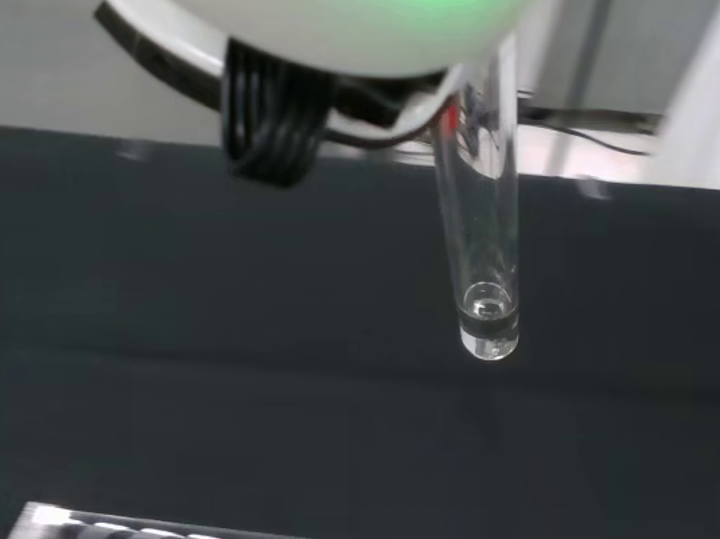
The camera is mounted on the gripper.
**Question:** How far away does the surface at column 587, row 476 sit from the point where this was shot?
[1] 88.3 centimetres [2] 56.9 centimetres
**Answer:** [2] 56.9 centimetres

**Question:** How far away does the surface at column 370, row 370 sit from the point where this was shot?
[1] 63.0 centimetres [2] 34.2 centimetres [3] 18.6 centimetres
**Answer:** [1] 63.0 centimetres

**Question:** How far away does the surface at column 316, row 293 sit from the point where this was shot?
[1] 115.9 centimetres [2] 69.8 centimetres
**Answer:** [2] 69.8 centimetres

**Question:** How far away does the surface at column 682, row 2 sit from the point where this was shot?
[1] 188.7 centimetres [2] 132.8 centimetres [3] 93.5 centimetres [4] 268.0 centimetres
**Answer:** [2] 132.8 centimetres

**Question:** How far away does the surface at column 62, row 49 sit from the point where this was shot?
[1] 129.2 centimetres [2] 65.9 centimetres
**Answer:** [1] 129.2 centimetres

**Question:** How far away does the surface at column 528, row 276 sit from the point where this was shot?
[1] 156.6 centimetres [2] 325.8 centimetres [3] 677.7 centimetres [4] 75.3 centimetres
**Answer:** [4] 75.3 centimetres

